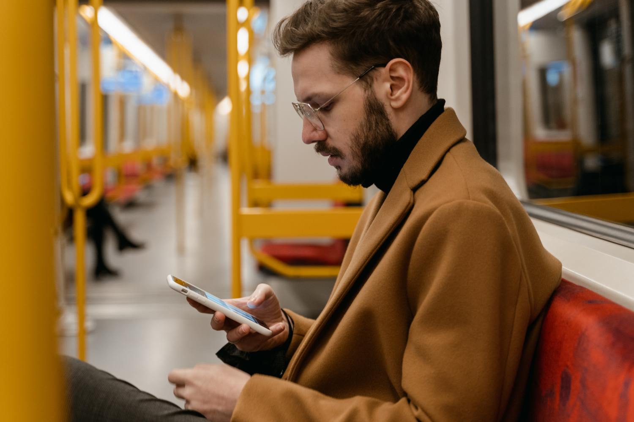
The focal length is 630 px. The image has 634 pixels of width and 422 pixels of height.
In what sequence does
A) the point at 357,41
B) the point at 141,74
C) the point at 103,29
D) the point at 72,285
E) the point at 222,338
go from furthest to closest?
1. the point at 141,74
2. the point at 103,29
3. the point at 72,285
4. the point at 222,338
5. the point at 357,41

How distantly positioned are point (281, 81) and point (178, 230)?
8.30ft

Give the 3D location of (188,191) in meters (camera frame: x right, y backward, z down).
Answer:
(-3.28, -15.97, -0.49)

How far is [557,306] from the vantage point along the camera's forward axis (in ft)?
3.47

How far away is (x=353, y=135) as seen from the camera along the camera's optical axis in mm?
1213

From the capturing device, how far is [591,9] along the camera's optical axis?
2594 millimetres

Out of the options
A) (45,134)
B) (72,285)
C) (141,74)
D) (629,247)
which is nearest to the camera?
(45,134)

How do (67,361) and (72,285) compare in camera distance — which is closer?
(67,361)

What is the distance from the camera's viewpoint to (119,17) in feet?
24.4

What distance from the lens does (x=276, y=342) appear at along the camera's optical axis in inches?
56.4

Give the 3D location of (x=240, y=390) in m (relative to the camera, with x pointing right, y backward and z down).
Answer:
(-0.14, -1.12, 0.32)

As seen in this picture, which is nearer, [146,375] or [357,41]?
[357,41]

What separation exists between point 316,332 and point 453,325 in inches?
12.0

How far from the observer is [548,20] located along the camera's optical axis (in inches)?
109

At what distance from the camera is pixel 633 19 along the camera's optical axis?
2.28 meters

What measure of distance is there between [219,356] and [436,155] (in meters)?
0.68

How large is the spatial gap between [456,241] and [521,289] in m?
0.15

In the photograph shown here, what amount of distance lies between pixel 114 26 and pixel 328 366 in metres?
7.76

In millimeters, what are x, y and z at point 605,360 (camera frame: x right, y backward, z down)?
(392, -854, 203)

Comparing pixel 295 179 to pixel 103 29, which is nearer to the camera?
pixel 295 179

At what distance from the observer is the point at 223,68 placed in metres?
15.6

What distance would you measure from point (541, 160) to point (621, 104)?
47 centimetres

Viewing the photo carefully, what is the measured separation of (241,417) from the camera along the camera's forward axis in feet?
3.43
